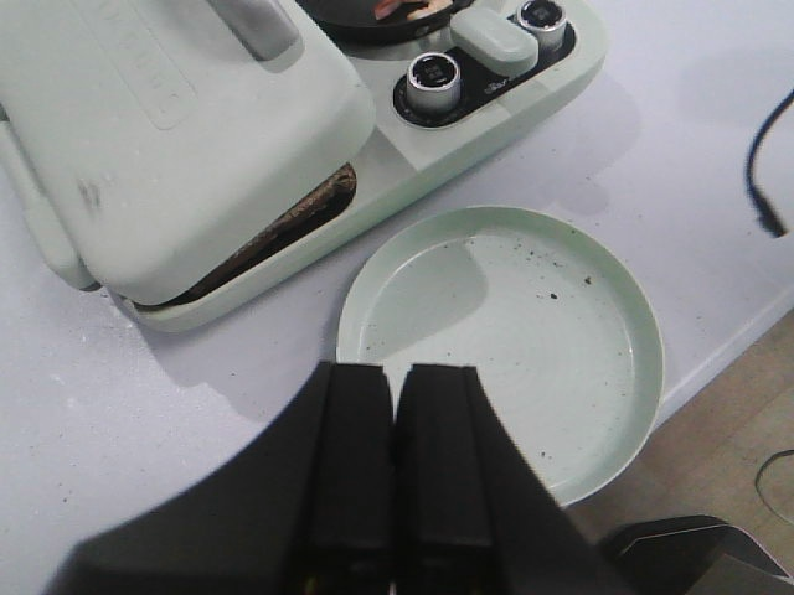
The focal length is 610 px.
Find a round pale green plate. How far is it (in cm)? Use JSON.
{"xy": [503, 290], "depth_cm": 38.4}
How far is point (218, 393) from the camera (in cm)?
36.7
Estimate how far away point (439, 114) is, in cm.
37.6
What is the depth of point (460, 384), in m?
0.100
